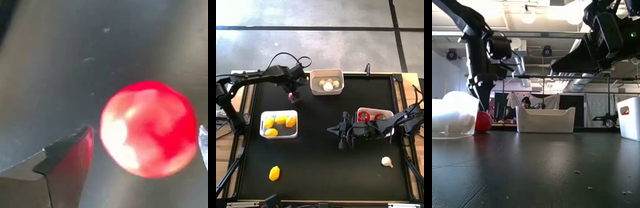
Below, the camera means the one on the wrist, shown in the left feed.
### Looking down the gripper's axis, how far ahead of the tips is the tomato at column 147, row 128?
0.6 centimeters in the pointing direction.

